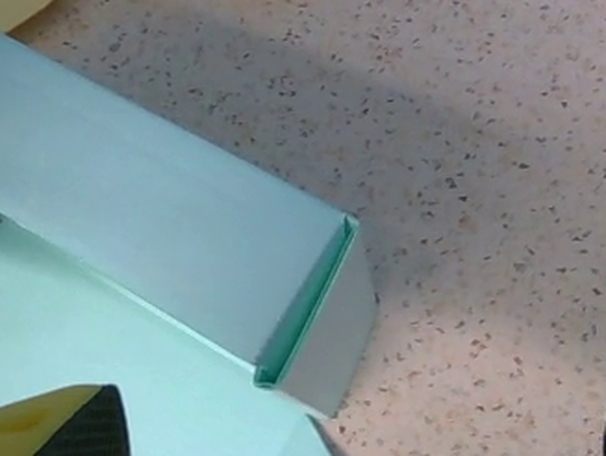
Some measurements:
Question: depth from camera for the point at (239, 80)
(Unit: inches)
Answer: 11.7in

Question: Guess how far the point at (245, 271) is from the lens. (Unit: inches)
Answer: 6.6in

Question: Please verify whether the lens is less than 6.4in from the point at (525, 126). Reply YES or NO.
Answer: NO

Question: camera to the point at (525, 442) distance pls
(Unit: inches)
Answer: 9.5in

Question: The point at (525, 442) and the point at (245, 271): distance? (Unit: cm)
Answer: 13.0cm

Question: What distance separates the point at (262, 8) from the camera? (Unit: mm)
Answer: 306mm

